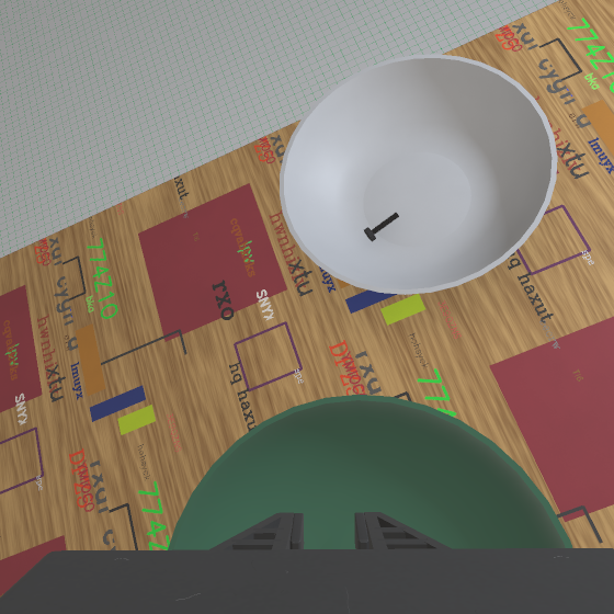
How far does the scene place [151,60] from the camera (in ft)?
4.882

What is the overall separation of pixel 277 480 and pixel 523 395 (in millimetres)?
149

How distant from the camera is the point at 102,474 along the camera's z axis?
0.399 meters

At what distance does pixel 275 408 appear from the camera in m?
0.384

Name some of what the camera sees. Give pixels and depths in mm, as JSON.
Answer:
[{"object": "bolt", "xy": [379, 227], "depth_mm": 396}, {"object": "bowl", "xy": [370, 473], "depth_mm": 343}]

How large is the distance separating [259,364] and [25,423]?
0.175 metres

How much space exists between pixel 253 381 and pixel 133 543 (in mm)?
125

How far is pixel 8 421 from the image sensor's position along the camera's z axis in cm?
43.0

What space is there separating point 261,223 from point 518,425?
0.712ft

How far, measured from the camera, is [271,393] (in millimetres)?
388

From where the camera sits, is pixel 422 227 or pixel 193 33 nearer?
pixel 422 227

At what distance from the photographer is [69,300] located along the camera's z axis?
1.482ft

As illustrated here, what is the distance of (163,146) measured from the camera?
1388mm

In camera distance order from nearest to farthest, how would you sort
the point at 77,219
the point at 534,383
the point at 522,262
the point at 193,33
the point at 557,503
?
1. the point at 557,503
2. the point at 534,383
3. the point at 522,262
4. the point at 77,219
5. the point at 193,33

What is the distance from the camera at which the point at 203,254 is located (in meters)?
0.436

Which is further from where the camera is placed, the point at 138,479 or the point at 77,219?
the point at 77,219

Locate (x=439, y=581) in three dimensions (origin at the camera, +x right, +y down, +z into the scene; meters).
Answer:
(0.014, 0.029, 0.065)

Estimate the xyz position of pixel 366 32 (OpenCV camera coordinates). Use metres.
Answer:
(0.133, -0.611, 1.350)
